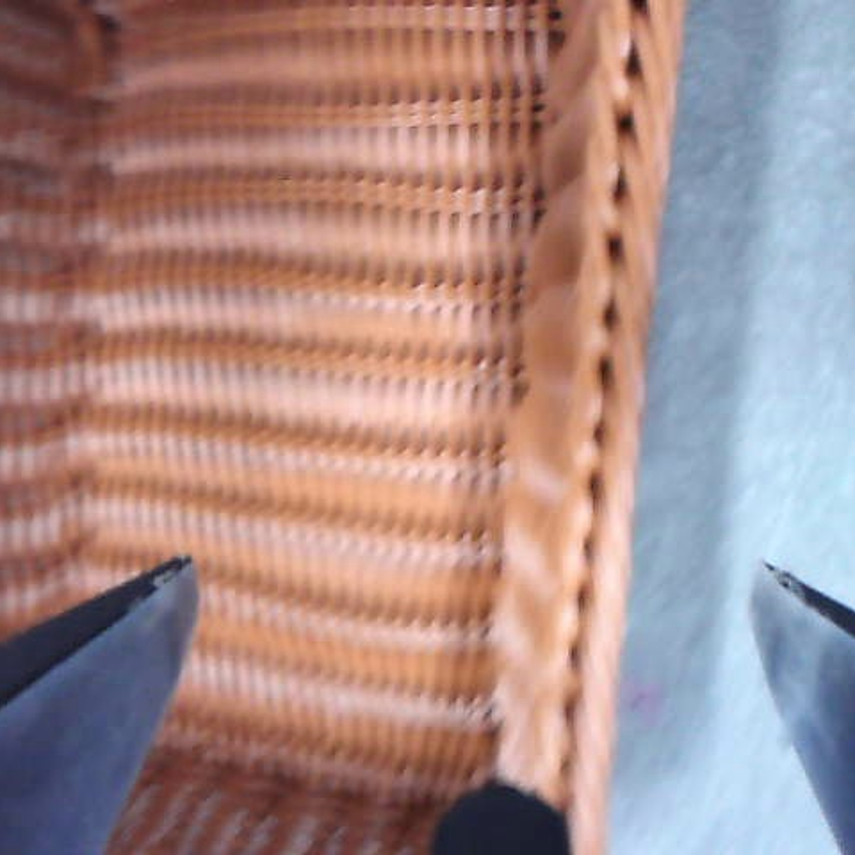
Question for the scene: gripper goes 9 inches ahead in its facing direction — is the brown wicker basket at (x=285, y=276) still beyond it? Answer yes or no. no
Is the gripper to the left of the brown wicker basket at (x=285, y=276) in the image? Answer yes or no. no
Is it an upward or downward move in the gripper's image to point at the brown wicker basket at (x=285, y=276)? Shift up.
